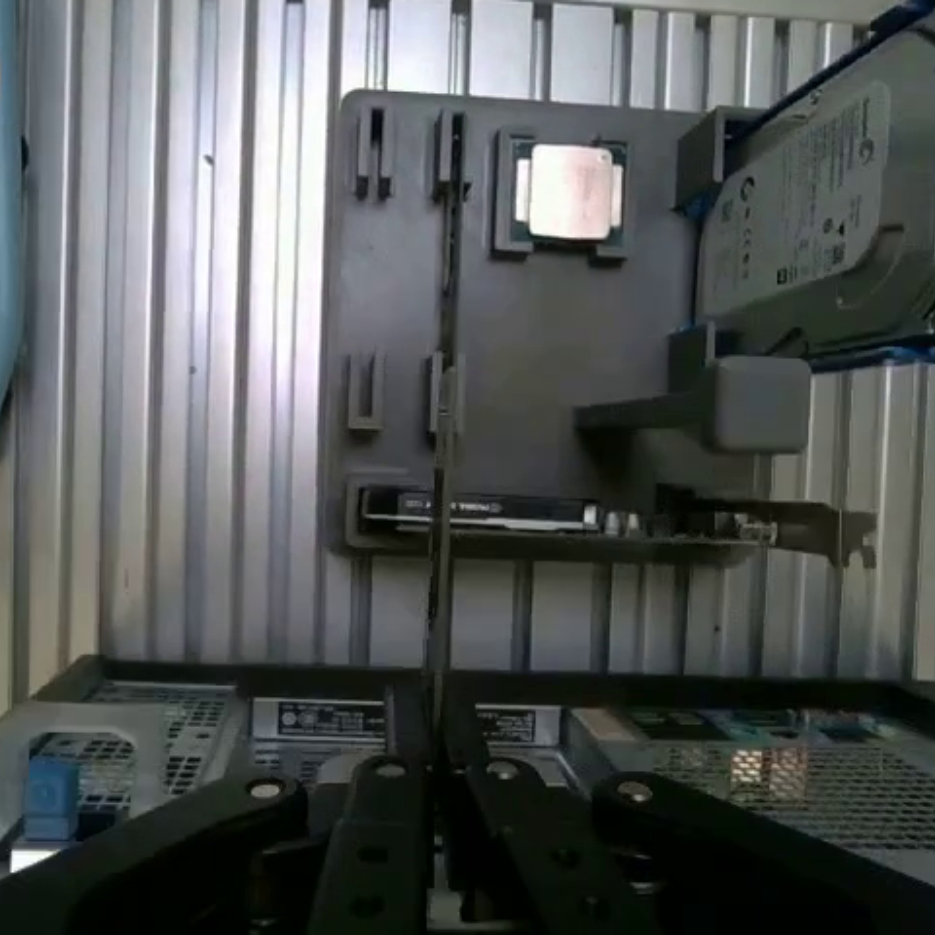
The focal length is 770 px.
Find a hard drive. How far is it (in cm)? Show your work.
Position in the image: (828, 254)
Edges: (828, 354), (836, 73)
Span in the image = sqrt((836 - 828)^2 + (354 - 73)^2) = 281 px
True span ≈ 9.9 cm
Depth = focal length * true span / span in the image = 770 * 9.9 / 281 = 27.1 cm
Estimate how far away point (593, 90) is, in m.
0.367
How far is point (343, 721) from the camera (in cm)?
35.2
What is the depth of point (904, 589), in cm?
38.5
